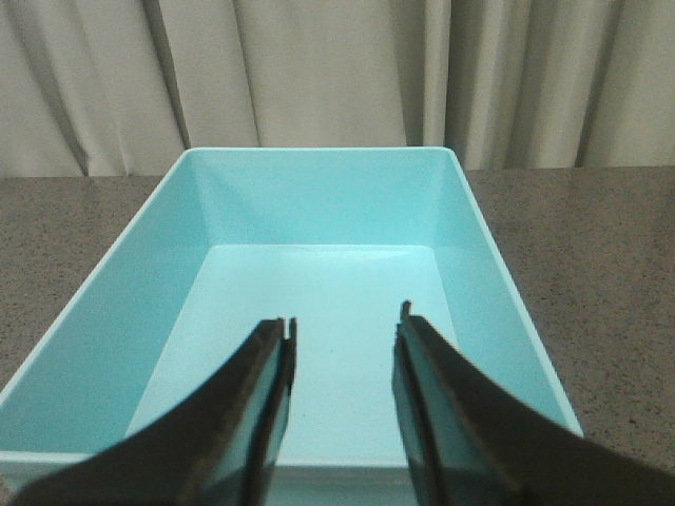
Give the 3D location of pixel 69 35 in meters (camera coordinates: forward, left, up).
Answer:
(0.570, 0.294, 0.212)

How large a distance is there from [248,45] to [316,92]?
93 millimetres

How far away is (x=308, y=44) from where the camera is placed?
595mm

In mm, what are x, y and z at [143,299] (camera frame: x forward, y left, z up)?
(355, 133, -48)

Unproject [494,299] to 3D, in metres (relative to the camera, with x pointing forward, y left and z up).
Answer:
(0.300, -0.090, -0.041)

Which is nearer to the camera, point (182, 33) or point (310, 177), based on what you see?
point (310, 177)

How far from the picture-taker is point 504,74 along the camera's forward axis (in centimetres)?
63.8

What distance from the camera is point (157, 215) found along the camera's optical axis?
0.384 metres

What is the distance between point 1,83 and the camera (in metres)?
0.589

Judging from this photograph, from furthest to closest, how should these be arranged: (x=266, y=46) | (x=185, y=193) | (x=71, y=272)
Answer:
(x=266, y=46) → (x=71, y=272) → (x=185, y=193)

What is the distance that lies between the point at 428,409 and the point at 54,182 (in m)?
0.670

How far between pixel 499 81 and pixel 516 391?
472 millimetres

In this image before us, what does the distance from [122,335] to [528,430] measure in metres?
0.301

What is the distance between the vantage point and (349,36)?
1.904ft

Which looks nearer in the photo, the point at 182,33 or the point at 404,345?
the point at 404,345

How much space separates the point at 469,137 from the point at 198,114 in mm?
340

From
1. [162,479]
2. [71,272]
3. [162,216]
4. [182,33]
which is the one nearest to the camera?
[162,479]

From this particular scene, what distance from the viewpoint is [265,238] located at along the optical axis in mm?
502

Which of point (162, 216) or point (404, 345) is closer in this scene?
point (404, 345)

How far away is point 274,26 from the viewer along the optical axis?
587 millimetres

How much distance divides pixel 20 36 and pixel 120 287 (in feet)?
1.342

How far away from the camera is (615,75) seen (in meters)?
0.638

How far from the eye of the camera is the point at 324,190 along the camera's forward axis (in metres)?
0.474
